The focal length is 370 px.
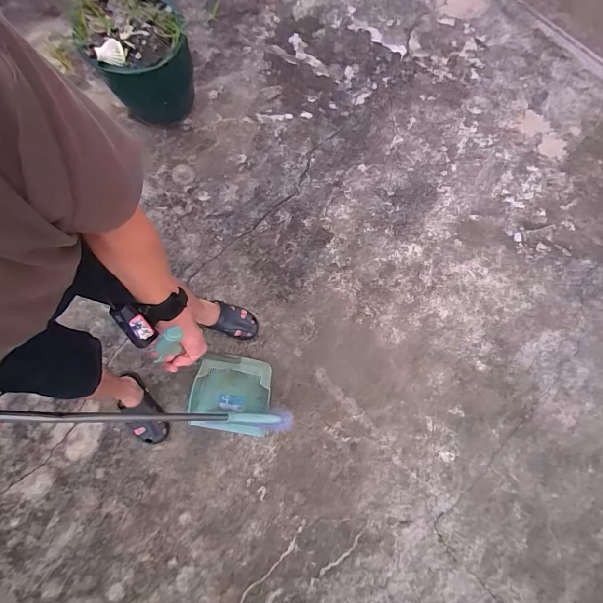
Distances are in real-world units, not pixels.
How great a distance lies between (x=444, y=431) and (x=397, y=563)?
42.0 cm

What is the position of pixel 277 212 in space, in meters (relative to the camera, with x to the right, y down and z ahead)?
(-0.088, -0.344, 1.406)

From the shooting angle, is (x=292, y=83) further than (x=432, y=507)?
Yes

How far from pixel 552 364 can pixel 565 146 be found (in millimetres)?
895

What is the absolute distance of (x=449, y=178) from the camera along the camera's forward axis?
143.1 centimetres

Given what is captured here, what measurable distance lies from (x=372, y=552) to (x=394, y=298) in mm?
814

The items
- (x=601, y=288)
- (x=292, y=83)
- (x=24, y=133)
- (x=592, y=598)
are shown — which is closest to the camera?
(x=24, y=133)

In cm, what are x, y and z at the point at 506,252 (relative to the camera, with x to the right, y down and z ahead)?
(78.3, -18.7, 135.6)

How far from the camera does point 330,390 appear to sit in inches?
48.80

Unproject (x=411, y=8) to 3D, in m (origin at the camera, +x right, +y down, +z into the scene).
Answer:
(0.498, -1.321, 1.604)

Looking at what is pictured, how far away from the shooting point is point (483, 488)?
1.170 meters

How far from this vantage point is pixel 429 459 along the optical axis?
1.188 m

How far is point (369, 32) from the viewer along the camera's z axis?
159.1 centimetres

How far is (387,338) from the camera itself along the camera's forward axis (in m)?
1.289

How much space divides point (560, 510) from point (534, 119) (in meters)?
1.477

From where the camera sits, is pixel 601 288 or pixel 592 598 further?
pixel 601 288

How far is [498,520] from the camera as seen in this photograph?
1.144 meters

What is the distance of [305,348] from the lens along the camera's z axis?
1.273 metres

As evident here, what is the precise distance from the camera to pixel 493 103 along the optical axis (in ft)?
4.954

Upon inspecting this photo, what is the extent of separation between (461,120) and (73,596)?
6.874ft

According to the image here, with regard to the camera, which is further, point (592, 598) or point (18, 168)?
point (592, 598)

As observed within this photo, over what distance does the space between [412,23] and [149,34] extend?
1.133 metres

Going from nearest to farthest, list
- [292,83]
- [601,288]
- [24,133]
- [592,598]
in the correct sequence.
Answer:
[24,133] < [592,598] < [601,288] < [292,83]
